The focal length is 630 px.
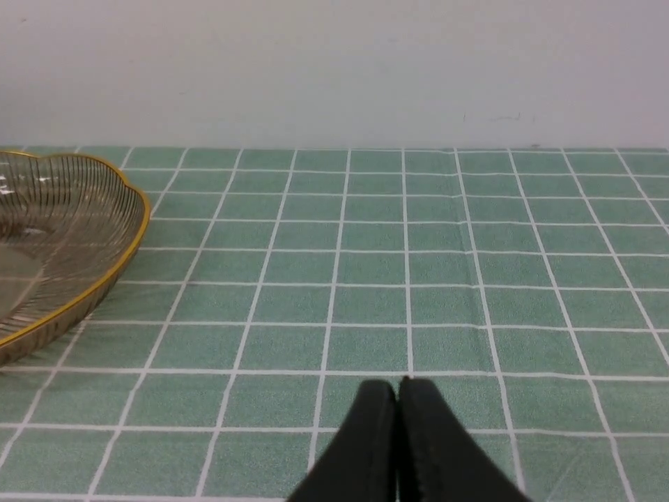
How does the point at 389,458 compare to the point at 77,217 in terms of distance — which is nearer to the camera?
the point at 389,458

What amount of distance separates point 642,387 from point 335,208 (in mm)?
256

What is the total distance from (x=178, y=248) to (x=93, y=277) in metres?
0.06

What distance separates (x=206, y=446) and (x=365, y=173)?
30.2 centimetres

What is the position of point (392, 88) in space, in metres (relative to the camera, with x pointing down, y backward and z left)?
(-0.142, -0.554, -0.051)

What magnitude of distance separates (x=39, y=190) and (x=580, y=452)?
401mm

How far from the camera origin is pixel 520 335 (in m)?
0.36

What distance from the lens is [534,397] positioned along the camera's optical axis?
1.064 ft

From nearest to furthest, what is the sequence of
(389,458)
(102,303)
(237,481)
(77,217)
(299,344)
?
(389,458)
(237,481)
(299,344)
(102,303)
(77,217)

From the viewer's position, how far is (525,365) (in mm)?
344

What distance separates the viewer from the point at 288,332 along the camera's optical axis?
1.217ft

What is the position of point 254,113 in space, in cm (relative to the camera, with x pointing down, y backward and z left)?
(-12.3, -57.5, 7.2)

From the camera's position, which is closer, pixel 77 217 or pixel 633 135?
pixel 77 217

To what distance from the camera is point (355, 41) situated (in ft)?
1.74

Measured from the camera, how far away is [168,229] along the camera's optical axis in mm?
470

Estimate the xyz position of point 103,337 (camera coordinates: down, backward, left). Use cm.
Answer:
(4.9, -37.0, 13.1)

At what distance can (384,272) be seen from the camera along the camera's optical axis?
0.42 m

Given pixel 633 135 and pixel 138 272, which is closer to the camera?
pixel 138 272

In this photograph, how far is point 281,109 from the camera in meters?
0.57

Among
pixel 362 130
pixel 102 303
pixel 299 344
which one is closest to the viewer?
pixel 299 344

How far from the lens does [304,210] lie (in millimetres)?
491

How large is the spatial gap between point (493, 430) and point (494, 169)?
0.30 m

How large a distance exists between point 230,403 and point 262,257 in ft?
0.44
